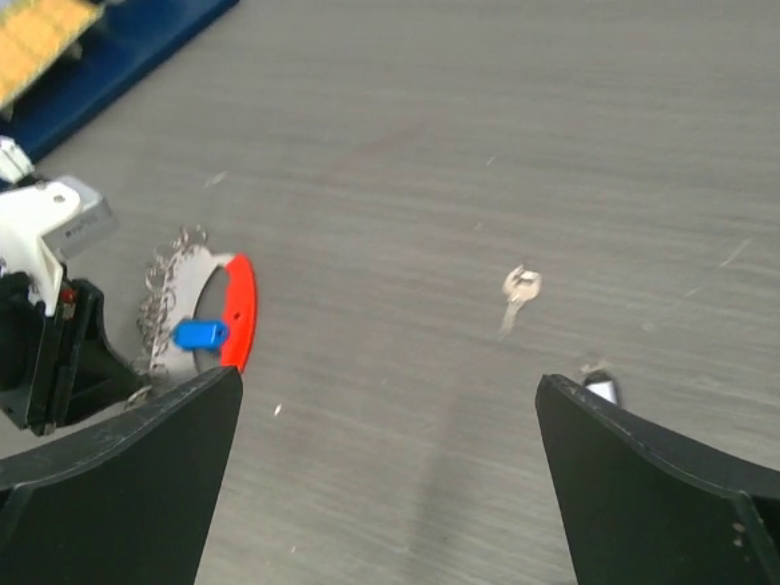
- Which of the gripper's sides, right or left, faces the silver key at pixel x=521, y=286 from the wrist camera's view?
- right
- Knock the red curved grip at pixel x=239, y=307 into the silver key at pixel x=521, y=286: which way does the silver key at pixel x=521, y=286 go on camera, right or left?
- right
